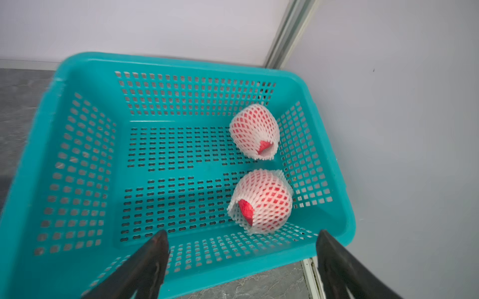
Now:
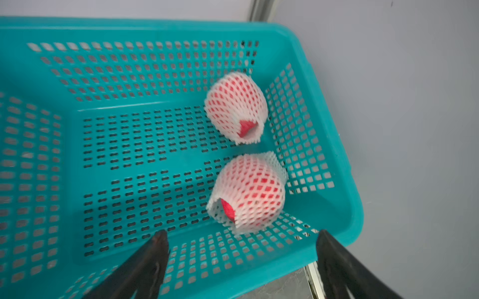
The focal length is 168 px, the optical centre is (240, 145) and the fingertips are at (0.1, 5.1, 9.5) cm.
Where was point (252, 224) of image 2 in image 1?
[265, 225]
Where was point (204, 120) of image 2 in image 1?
[225, 139]
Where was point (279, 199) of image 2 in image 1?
[287, 206]
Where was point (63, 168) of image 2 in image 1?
[113, 165]
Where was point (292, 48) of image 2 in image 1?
[301, 90]
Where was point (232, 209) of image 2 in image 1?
[251, 208]
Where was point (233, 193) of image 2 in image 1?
[253, 196]
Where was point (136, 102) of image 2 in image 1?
[173, 119]
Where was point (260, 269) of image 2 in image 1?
[263, 258]
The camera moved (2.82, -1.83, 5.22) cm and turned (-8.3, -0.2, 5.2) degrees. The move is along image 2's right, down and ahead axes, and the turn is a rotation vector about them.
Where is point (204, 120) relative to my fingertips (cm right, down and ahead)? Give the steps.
Same point in image 1: (225, 139)
Lens distortion: small
Without the rotation = (225, 139) rotated by (8.3, 0.2, -5.2) degrees = (224, 116)
Disparity in x = 224 - 204 = 20 px
Pixels from centre = 224 - 240 = -16 px
Depth = (focal length · move right - pixels from centre · move ahead) / disparity = (168 · 2.82 - (-16) · 5.22) / 20 = (473.76 - (-83.52)) / 20 = 557.28 / 20 = 27.9 cm
Right of the camera ≈ -6.0 cm
Down from the camera ≈ -3.8 cm
Offset = (right, down, depth) - fingertips = (-6.0, -3.8, 27.9) - (0.1, 5.1, 9.5) = (-6.1, -8.9, 18.4) cm
Between the fingers? no
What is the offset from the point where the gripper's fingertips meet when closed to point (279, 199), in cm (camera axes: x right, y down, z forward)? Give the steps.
Same point in image 1: (287, 206)
Lens distortion: small
Without the rotation = (287, 206) rotated by (8.3, 0.2, -5.2) degrees = (290, 175)
Disparity in y = 175 - 199 = -24 px
Pixels from centre = 175 - 145 = 30 px
Depth = (focal length · move down - pixels from centre · move ahead) / disparity = (168 · (-1.83) - 30 · 5.22) / (-24) = (-307.44 - 156.6) / (-24) = -464.04 / (-24) = 19.3 cm
Right of the camera ≈ 4.4 cm
Down from the camera ≈ 5.8 cm
Offset = (right, down, depth) - fingertips = (4.4, 5.8, 19.3) - (0.1, 5.1, 9.5) = (4.3, 0.7, 9.8) cm
Between the fingers? no
